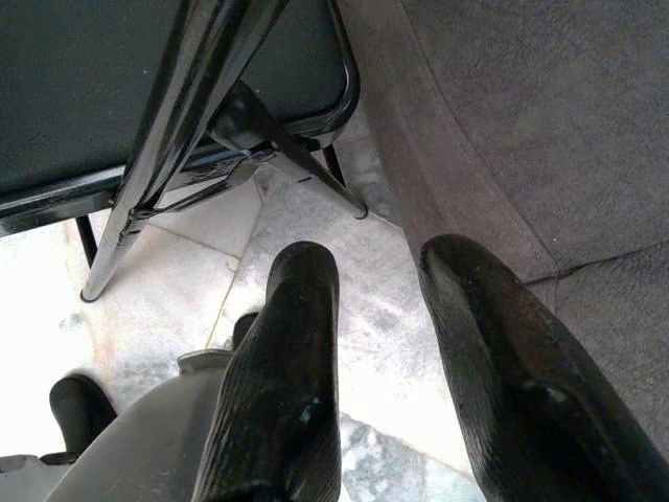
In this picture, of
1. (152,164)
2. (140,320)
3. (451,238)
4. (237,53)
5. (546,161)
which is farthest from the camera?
(140,320)

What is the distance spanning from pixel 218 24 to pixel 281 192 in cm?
54.6

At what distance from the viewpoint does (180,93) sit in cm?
13.0

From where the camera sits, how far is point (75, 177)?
248 mm

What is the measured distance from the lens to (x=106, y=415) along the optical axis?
594 millimetres

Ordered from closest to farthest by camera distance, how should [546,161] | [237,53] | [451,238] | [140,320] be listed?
[451,238] → [237,53] → [546,161] → [140,320]

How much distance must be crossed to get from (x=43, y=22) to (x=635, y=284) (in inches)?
15.32

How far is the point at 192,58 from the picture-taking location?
0.116 m

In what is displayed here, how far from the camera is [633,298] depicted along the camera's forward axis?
25.9 centimetres

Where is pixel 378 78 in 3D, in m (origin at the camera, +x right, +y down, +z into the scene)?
(0.033, -0.125, 0.319)

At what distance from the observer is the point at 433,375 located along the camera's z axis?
639mm

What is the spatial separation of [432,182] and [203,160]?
0.159 metres

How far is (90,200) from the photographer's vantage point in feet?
0.860

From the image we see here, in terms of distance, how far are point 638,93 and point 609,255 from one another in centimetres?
9.4

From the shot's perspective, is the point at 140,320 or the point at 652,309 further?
the point at 140,320

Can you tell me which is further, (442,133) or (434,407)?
(434,407)

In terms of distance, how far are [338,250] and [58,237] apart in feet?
1.332

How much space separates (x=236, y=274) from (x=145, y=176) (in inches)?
17.49

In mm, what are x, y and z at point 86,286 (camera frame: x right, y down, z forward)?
(-326, 54, 550)

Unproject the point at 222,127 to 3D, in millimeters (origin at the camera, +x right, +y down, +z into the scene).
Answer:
(-45, -47, 170)

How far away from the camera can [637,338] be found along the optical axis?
259 mm

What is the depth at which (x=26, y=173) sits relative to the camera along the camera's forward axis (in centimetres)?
24.4

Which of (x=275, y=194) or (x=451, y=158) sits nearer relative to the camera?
(x=451, y=158)
